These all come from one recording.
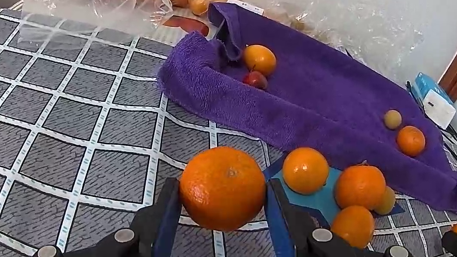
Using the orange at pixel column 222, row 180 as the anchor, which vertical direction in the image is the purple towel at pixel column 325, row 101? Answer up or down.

Up.

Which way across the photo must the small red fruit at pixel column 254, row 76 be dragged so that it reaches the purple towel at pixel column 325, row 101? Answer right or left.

Right.

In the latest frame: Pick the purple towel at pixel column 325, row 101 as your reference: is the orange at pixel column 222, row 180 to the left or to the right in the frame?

Left.

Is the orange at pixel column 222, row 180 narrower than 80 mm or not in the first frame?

Yes.

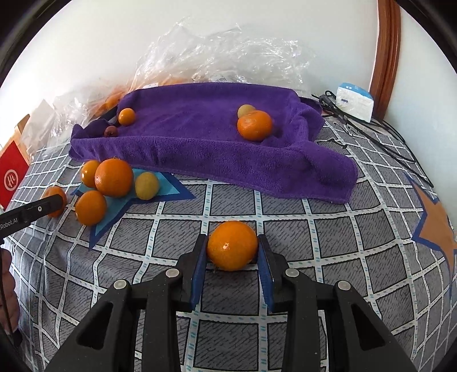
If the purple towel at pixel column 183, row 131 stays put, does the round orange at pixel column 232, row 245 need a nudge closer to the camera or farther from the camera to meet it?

Farther.

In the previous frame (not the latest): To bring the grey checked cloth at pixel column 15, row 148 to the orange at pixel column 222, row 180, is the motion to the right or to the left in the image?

Right.

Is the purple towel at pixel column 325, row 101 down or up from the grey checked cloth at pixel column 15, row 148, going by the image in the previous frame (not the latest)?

Up.

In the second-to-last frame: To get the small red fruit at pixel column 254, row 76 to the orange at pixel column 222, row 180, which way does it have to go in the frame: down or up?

Down.

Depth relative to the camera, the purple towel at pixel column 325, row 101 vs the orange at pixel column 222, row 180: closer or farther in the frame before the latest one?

Farther.

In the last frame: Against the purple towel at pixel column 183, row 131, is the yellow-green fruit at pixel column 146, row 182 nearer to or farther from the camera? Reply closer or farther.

Closer.

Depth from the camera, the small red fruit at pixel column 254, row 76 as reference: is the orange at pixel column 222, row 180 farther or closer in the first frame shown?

Closer.

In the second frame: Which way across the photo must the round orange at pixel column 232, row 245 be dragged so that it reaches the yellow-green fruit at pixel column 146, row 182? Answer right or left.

Left.

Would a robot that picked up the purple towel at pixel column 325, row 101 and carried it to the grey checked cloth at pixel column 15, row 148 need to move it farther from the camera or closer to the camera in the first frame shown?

Closer.

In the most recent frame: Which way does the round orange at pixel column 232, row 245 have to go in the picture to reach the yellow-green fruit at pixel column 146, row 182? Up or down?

Up.

